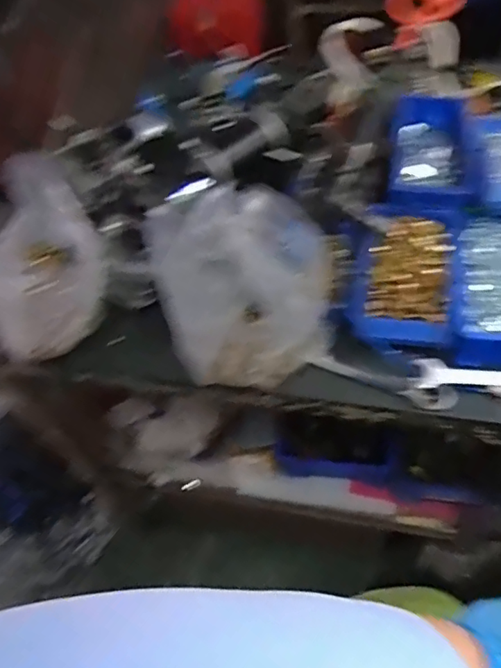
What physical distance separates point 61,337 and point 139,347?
4.76 inches

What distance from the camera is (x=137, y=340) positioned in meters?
0.75

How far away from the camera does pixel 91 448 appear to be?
1.10 meters

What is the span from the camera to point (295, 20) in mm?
2025

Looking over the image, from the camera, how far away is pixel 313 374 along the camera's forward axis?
2.091 ft

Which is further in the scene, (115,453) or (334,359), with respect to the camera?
(115,453)

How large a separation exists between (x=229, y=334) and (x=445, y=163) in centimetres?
36.6

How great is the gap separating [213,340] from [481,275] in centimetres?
32.0

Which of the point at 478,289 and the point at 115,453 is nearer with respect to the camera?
the point at 478,289

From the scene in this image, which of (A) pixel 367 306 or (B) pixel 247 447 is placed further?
(B) pixel 247 447

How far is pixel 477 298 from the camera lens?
0.59 metres

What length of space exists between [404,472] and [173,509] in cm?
43.3

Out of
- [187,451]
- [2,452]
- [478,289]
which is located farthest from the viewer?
[2,452]

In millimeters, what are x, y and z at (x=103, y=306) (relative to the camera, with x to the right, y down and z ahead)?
(-179, -33, 673)

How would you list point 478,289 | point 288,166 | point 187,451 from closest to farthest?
point 478,289 → point 288,166 → point 187,451

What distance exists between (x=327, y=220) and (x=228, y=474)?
54.0 centimetres

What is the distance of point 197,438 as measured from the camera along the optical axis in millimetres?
945

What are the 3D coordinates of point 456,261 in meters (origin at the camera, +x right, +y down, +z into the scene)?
(0.241, -0.084, 0.613)

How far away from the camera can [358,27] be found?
727 millimetres

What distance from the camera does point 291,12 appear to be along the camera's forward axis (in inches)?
79.51

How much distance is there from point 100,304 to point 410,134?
1.569 feet

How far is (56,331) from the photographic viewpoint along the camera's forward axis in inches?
25.60

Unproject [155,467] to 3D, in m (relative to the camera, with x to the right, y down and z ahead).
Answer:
(-0.172, 0.243, 1.012)
